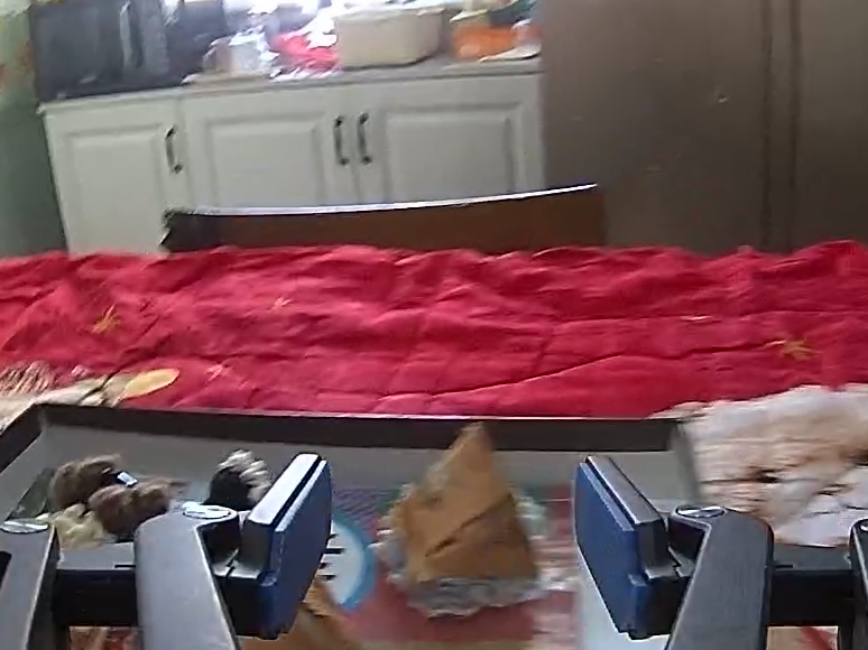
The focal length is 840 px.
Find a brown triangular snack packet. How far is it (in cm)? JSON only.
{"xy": [458, 523], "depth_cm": 26.6}
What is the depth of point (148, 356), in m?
0.536
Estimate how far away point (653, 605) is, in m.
0.094
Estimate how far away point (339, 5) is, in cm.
216.6
